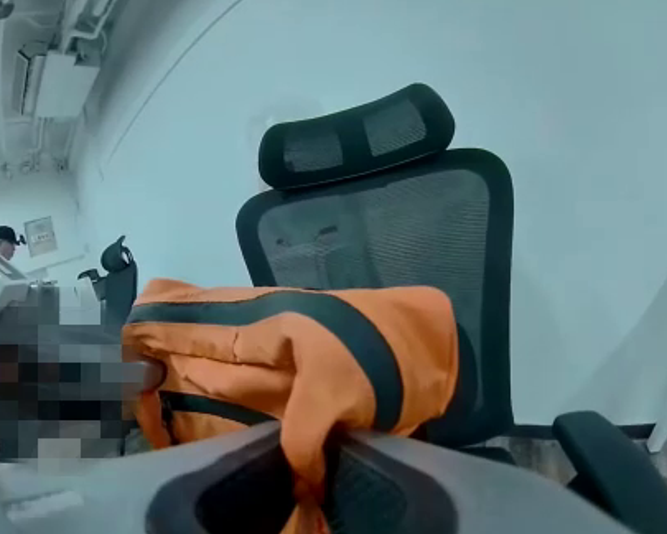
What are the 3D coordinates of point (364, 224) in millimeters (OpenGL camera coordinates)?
(59, 79, -467)

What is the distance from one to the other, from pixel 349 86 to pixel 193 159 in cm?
99.1

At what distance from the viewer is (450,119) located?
1.262ft

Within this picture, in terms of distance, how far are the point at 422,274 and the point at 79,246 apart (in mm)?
5042

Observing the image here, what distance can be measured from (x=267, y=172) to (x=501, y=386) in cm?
59.4

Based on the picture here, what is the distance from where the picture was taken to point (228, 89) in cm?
106.7

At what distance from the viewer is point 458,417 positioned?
15.78 inches

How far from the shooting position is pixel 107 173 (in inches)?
77.27

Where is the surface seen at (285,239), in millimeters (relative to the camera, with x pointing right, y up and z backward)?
(-97, 57, -502)

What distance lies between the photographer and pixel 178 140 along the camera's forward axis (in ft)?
4.329

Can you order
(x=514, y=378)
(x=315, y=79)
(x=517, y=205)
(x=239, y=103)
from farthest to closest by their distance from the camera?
1. (x=239, y=103)
2. (x=315, y=79)
3. (x=514, y=378)
4. (x=517, y=205)

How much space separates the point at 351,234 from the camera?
0.472 metres

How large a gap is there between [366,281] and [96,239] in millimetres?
3926

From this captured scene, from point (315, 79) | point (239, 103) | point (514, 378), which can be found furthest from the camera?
point (239, 103)

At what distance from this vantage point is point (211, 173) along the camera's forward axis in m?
1.252

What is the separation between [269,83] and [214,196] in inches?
25.55

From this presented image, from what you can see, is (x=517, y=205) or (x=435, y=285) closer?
(x=435, y=285)

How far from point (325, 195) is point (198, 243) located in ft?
4.138

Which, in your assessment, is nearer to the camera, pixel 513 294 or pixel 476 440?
pixel 476 440

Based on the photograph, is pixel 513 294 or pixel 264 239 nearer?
pixel 264 239

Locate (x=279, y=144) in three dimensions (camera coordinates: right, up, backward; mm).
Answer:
(-104, 249, -474)

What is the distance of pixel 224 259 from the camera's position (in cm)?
135.0

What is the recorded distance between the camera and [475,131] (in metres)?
0.699
